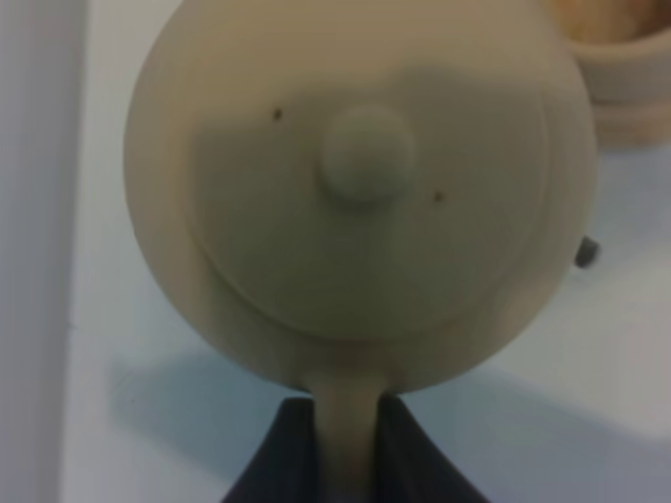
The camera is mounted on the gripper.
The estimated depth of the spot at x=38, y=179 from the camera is 28.1 cm.
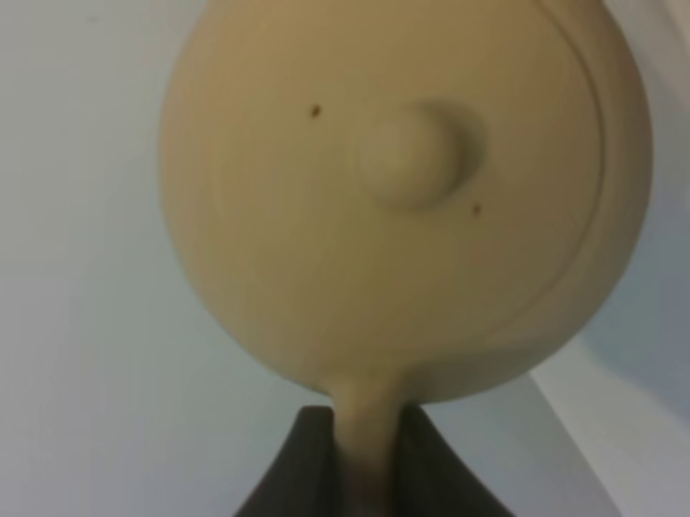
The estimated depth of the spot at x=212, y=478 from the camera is 28.7 cm.
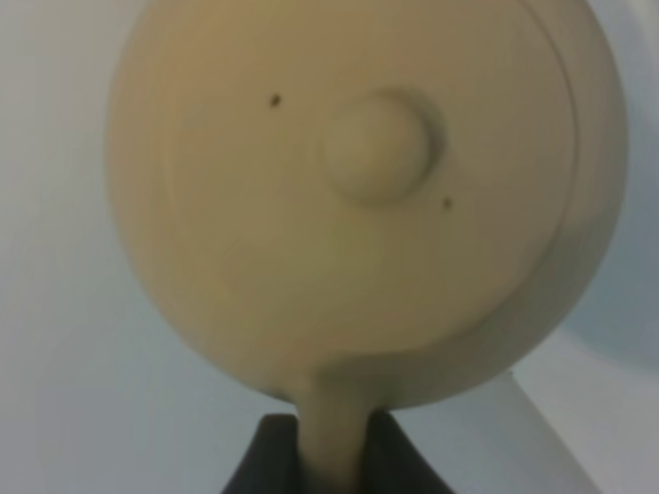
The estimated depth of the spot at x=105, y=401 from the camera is 29.1 cm.
